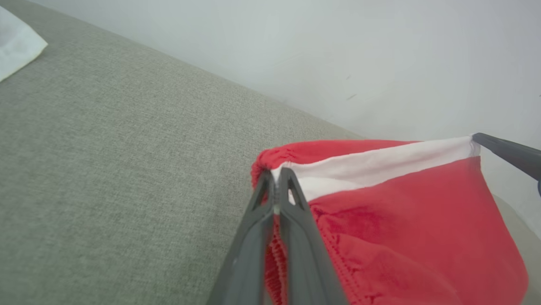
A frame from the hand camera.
> 20 cm — is the pale wall at <350, 45> closer than that to the camera?
a. Yes
b. No
b
> How distant is pixel <259, 124> from the pale wall at <350, 45>?
a. 54.0 cm
b. 14.1 cm
c. 7.2 cm
d. 27.6 cm
d
> Could you estimate how far pixel <499, 131> is from the camera?
a. 367.3 cm
b. 99.6 cm
c. 51.9 cm
d. 191.3 cm
c
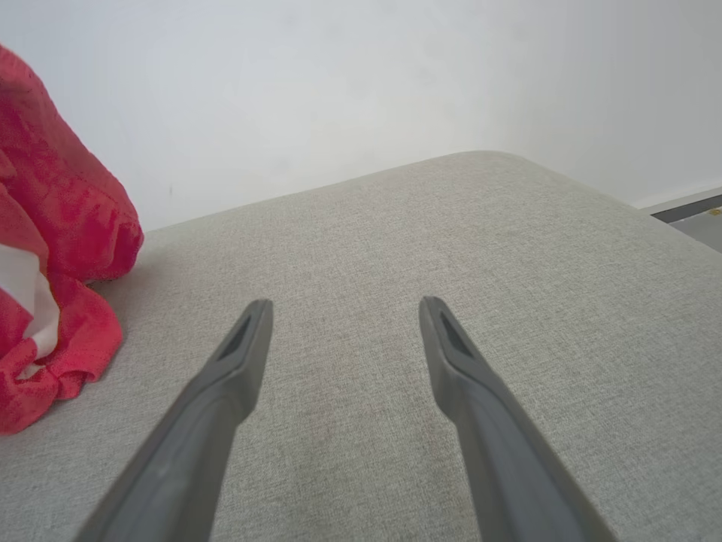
> 37 cm — is pixel <289, 68> closer than that to the camera?
a. Yes
b. No
b
> How distant is pixel <532, 336> from pixel <289, 68>?
a. 50.4 cm
b. 205.7 cm
c. 101.8 cm
d. 415.7 cm
a
> Could you estimate how far pixel <147, 460> is from the camera?
a. 1.6 cm
b. 2.4 cm
c. 5.9 cm
d. 3.8 cm
c
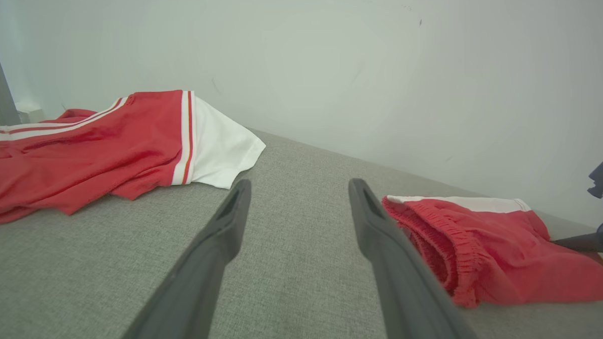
> 70 cm — is the pale wall at <377, 64> closer than that to the camera?
a. Yes
b. No
a
> How distant is pixel <101, 62> from the pale wall at <377, 64>?
a. 21.7 cm
b. 38.2 cm
c. 67.2 cm
d. 12.3 cm
c
> Could you estimate how far pixel <70, 31> is from the camera?
a. 27.8 cm
b. 13.4 cm
c. 57.7 cm
c
